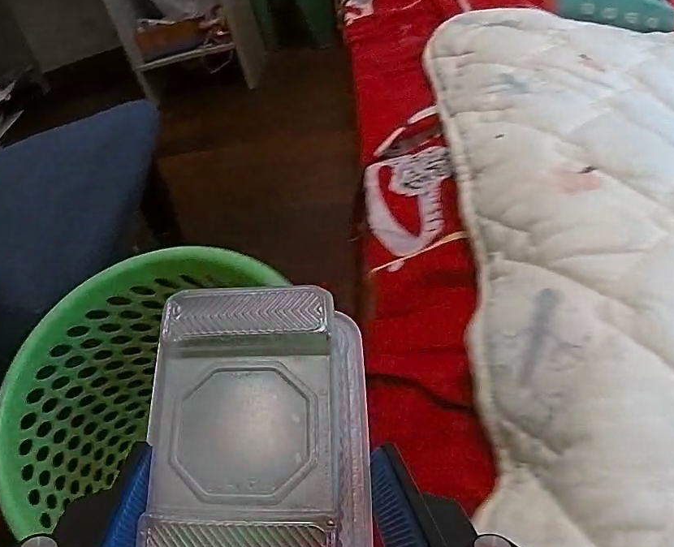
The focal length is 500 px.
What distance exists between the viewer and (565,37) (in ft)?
1.307

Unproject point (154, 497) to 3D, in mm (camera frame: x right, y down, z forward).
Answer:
(-42, 52, 103)

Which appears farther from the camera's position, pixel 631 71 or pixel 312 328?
pixel 631 71

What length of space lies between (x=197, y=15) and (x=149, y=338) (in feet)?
4.317

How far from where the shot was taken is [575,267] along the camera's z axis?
0.742 ft

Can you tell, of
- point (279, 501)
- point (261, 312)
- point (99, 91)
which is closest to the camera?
point (279, 501)

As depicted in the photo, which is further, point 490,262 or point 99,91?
point 99,91

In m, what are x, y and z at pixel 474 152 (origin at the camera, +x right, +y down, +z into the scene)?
(0.093, -0.081, 0.320)

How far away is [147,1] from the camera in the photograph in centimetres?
137.5

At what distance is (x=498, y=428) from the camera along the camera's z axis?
21.5 cm

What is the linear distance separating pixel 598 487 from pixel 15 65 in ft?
7.980

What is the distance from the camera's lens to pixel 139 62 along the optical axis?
4.694 feet

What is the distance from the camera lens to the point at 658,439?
160 millimetres

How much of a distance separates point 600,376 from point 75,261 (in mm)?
453

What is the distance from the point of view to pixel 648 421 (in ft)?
0.545

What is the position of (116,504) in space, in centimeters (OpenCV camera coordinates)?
(-4.0, 4.3, 8.0)

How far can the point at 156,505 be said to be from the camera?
103mm

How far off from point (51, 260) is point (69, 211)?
0.250ft

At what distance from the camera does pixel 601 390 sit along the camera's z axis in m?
0.182

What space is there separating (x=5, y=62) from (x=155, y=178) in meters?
1.774

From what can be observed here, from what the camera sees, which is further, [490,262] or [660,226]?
[490,262]

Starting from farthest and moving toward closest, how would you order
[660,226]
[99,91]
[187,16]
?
[99,91] → [187,16] → [660,226]

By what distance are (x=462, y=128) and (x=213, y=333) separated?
0.955ft
